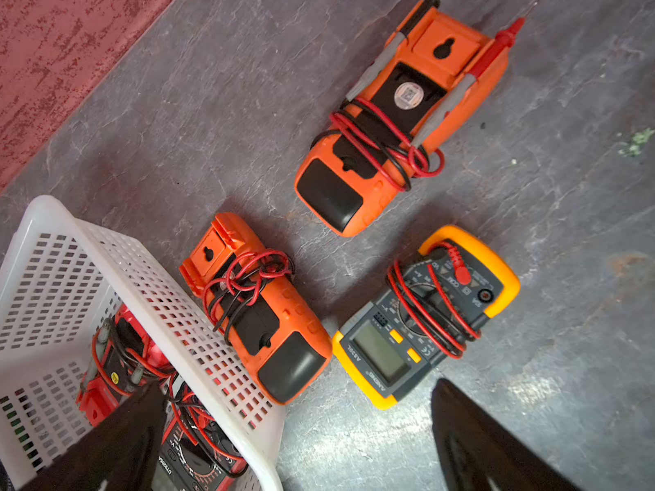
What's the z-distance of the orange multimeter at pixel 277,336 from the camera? That's 230 millimetres.
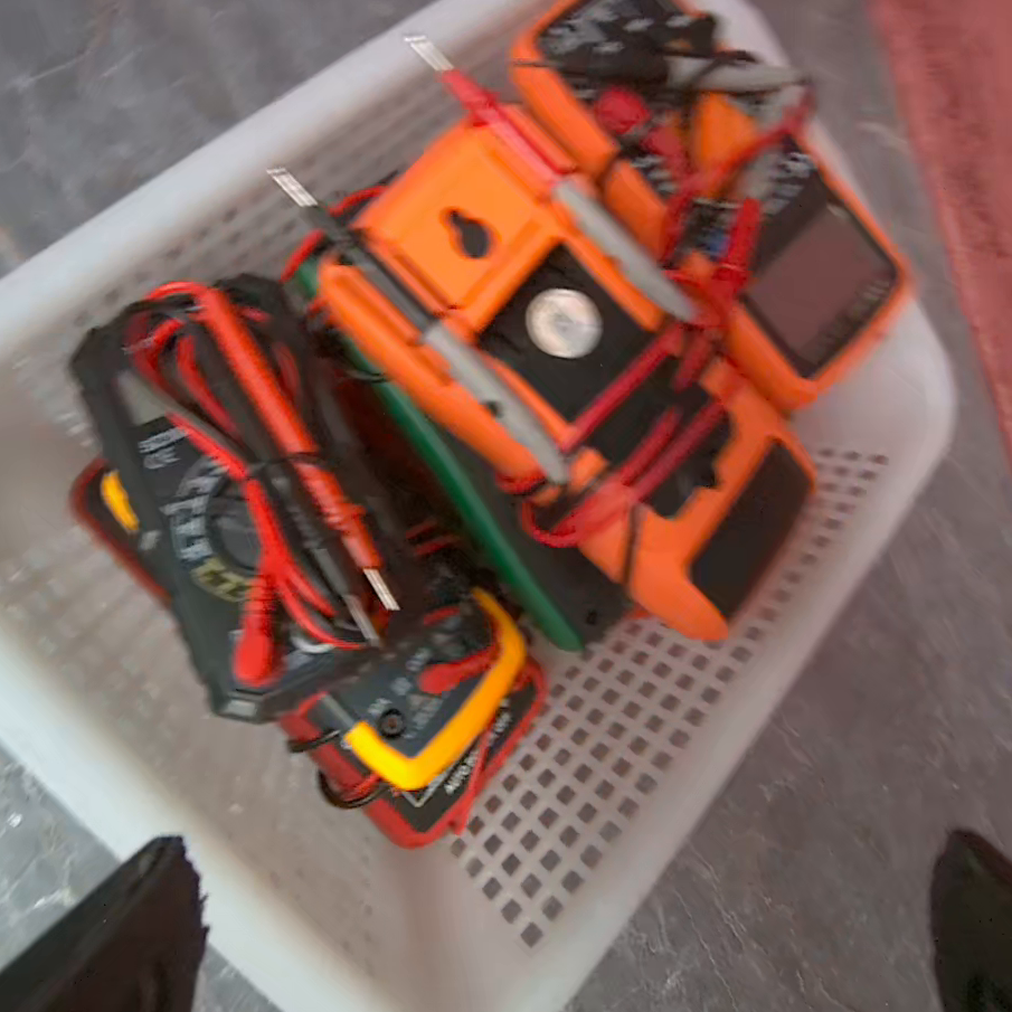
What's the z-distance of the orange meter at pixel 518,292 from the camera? That's 231 millimetres.
